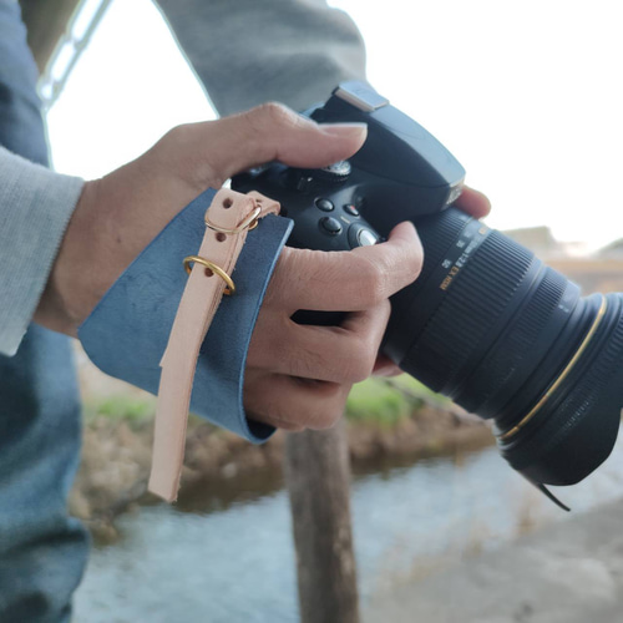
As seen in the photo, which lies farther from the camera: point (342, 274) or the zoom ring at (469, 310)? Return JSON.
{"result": "zoom ring at (469, 310)"}
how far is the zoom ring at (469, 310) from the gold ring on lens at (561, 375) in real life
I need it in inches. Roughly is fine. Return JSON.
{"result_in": 2}
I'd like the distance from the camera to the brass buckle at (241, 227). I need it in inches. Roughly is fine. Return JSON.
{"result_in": 15}
